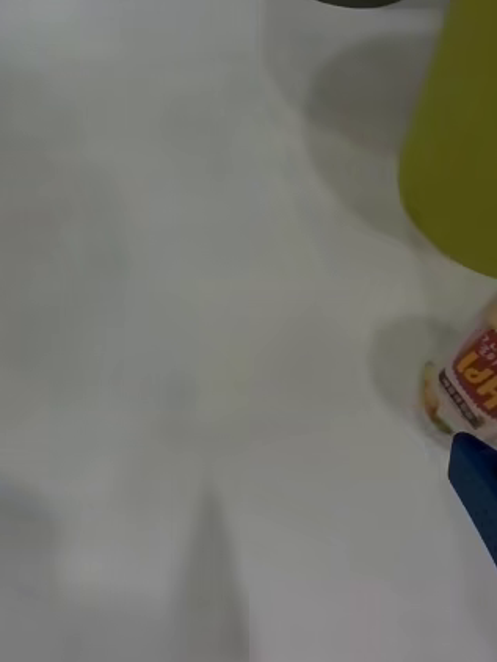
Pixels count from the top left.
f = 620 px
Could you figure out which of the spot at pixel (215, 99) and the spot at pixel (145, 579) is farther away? I'd go with the spot at pixel (215, 99).
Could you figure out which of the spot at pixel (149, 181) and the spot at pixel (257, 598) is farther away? I'd go with the spot at pixel (149, 181).
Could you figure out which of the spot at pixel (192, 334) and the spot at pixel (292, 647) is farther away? I'd go with the spot at pixel (192, 334).
